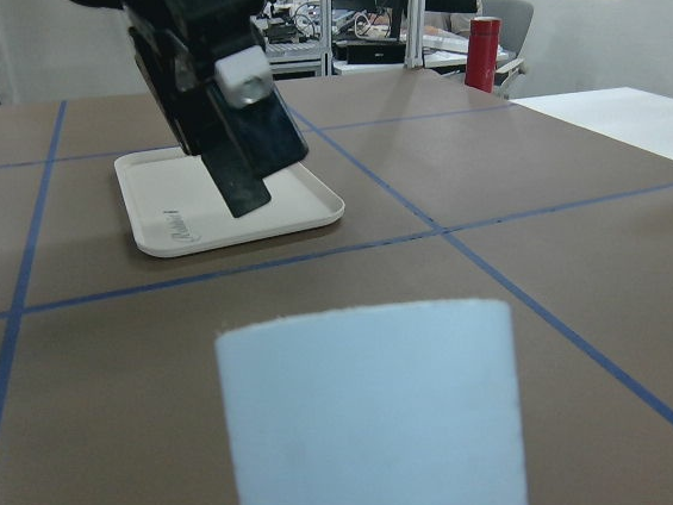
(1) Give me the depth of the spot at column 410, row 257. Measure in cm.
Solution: 52.2cm.
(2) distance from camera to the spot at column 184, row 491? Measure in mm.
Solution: 299mm.
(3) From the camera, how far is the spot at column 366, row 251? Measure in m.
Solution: 0.532m.
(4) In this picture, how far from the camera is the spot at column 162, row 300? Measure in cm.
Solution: 46.4cm.
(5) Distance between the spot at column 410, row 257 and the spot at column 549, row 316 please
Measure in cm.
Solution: 13.8cm.
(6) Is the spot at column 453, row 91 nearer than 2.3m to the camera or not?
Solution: Yes.
